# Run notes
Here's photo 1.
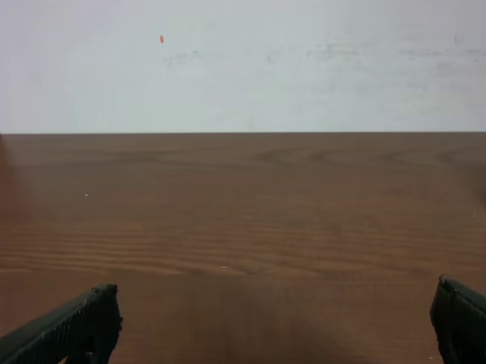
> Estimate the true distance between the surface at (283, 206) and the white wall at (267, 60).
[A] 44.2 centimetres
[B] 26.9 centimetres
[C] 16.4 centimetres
[B]
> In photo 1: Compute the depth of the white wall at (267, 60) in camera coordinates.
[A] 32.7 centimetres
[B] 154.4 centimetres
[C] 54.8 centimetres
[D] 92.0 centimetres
[C]
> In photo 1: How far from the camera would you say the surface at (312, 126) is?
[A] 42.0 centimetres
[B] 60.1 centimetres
[B]
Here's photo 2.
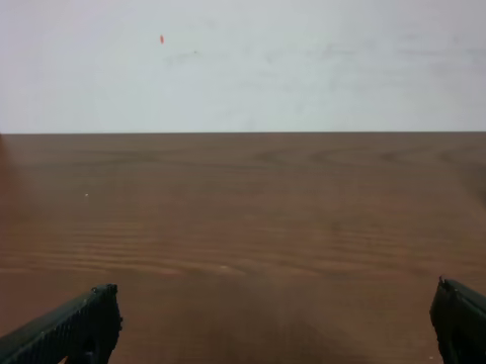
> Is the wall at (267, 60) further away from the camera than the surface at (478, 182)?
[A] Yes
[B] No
[A]
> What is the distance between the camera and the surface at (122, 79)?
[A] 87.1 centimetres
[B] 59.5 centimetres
[B]
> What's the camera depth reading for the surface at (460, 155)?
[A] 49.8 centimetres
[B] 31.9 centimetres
[A]
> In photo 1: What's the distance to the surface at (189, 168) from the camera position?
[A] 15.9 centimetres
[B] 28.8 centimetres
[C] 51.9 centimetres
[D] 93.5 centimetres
[C]
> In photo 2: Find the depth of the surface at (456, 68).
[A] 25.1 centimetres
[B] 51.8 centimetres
[B]
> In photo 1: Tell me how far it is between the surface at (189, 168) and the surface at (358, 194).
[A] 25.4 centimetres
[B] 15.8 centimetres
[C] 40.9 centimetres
[A]
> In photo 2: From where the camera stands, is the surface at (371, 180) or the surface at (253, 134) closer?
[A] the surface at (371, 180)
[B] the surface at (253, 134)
[A]
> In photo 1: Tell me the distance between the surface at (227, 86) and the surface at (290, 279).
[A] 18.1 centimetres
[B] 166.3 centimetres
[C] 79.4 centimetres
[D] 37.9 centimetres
[D]
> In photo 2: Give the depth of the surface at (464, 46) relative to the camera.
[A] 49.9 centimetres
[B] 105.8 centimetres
[A]
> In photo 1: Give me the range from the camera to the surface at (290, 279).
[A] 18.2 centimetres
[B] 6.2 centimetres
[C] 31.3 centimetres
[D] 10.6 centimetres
[C]
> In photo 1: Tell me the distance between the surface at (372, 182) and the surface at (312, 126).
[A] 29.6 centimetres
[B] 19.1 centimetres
[B]
